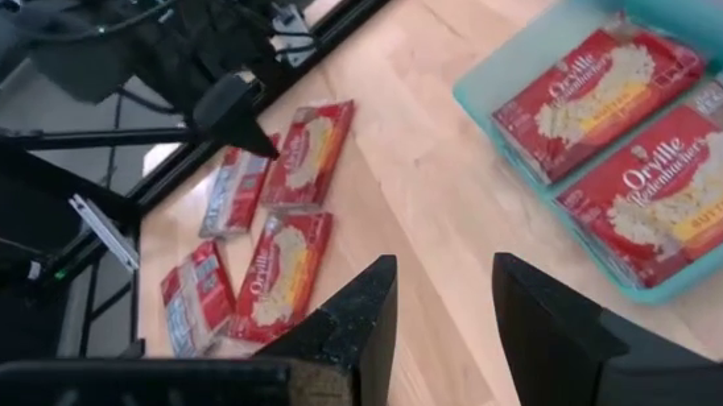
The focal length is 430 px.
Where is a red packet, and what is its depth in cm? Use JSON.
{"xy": [275, 293], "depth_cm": 47.2}
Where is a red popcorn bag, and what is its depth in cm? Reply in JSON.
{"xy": [198, 299], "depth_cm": 53.8}
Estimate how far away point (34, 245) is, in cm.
255.9
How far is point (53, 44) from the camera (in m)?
0.316
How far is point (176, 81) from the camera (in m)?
0.406
